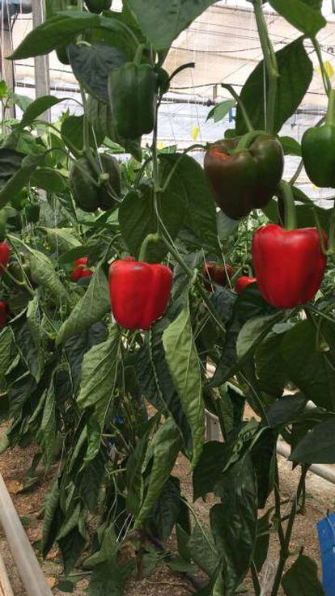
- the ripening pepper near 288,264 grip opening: 3.4in
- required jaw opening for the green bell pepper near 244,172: 3.2in
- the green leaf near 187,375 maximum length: 6.7in
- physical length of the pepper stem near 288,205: 2.1in
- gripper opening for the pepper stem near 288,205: 0.4in
